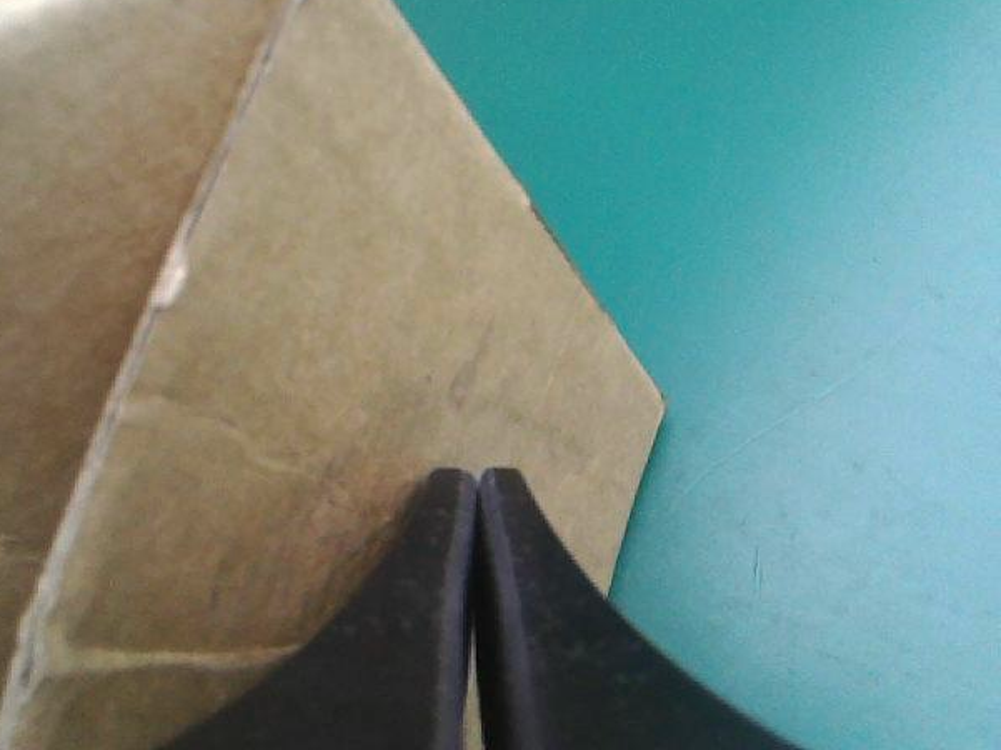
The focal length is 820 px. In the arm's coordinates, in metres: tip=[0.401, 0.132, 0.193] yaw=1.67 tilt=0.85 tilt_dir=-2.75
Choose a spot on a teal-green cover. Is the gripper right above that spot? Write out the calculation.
Teal-green cover: pixel (803, 199)
Spot straight below the gripper: (603, 609)
Gap right in the image ≈ 0.069 m
Gap up in the image ≈ 0.120 m
Image right, in the arm's axes = (cos(yaw), sin(yaw)) = (cos(1.67), sin(1.67)) = (-0.099, 0.995)
Image up, in the arm's axes = (-sin(yaw), cos(yaw)) = (-0.995, -0.099)
Move = gap right × image right + gap up × image up = 0.069 × (-0.099, 0.995) + 0.120 × (-0.995, -0.099) = (-0.126, 0.057) m
New position = tip + move = (0.401, 0.132) + (-0.126, 0.057) = (0.275, 0.189) m
Distance to move = √((-0.126)² + 0.057²) = 0.138 m
Lined up (within 0.02 m)? 0.138 ≥ 0.02, so no
